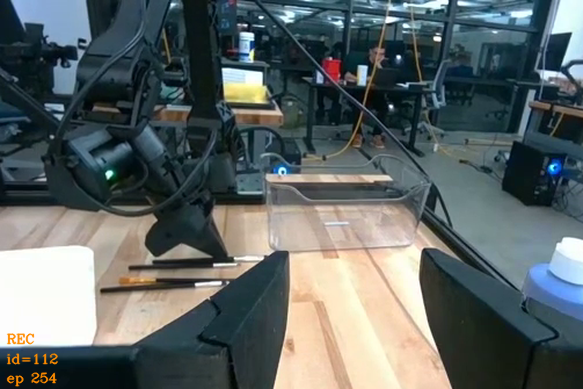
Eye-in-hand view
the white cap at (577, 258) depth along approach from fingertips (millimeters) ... 121
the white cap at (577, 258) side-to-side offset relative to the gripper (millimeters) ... 152 to the right
